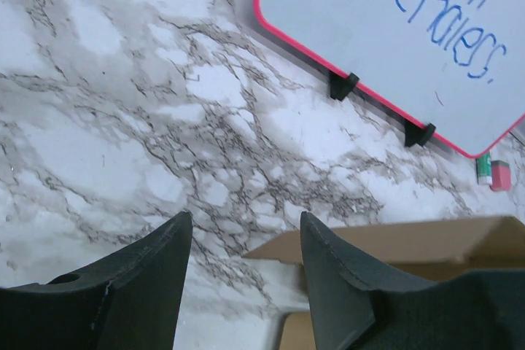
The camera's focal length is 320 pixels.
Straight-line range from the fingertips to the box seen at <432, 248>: 10 centimeters.
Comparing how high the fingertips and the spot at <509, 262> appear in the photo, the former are higher.
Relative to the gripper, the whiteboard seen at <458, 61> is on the right.
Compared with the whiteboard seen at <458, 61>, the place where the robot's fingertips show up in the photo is lower.
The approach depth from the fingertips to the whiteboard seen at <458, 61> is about 26 centimeters.
